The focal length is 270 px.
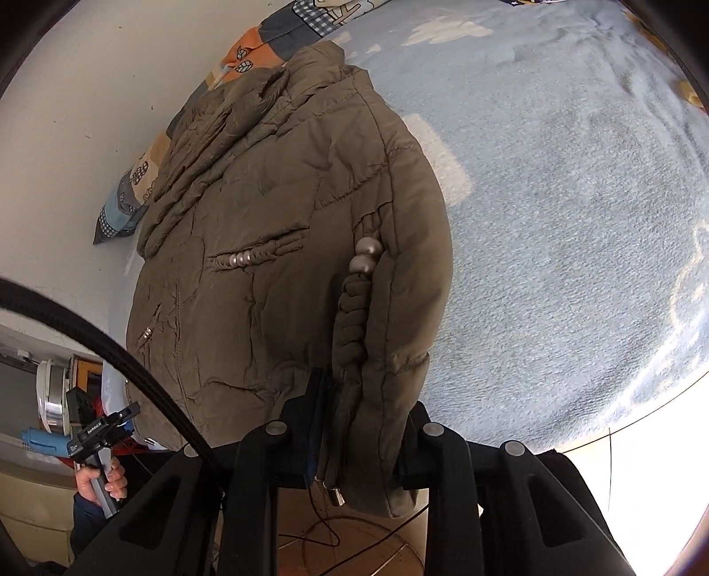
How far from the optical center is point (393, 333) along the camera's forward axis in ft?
0.278

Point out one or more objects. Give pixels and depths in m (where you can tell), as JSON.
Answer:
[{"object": "braided cord", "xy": [352, 315]}, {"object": "jacket", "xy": [266, 222], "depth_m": 0.174}]

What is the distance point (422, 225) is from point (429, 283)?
2.2 cm

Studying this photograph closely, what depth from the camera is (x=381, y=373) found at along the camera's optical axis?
8.5 centimetres

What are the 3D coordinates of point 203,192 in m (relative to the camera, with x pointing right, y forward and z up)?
(-0.198, 0.309, 0.154)

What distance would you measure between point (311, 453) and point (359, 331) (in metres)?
0.045

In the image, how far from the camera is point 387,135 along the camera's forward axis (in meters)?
0.120

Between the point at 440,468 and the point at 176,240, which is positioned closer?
the point at 440,468

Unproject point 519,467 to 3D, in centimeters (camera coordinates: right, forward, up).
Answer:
(4.6, 5.4, -4.4)

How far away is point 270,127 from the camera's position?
0.245 meters

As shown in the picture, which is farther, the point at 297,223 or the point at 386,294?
the point at 297,223

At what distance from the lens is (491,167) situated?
0.134 metres

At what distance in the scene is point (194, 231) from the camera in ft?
0.914

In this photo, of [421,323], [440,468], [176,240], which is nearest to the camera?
[440,468]

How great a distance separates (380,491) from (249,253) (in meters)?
0.166

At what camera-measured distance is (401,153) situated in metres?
0.110

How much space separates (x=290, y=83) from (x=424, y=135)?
202mm

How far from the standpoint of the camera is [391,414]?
80mm
